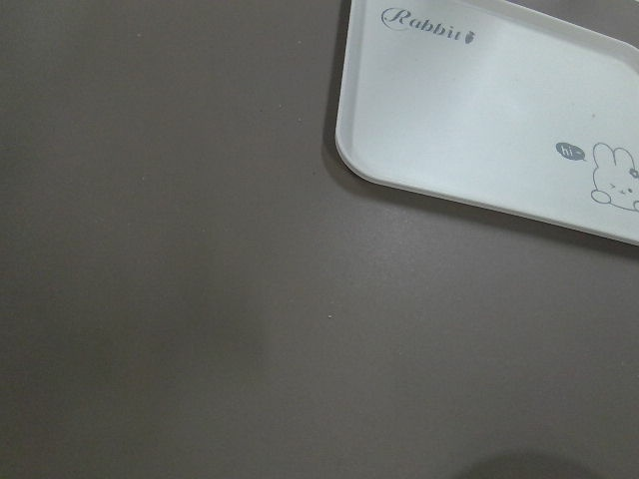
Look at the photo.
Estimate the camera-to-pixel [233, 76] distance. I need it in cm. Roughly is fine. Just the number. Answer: 34
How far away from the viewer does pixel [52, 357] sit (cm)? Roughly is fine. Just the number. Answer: 24
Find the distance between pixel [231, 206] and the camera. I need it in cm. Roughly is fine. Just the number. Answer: 30
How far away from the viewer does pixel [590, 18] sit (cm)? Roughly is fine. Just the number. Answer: 47
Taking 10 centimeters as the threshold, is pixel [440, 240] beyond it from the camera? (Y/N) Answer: Y.
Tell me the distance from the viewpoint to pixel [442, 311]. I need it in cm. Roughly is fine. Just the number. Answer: 30
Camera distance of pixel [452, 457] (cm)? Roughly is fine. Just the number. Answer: 27
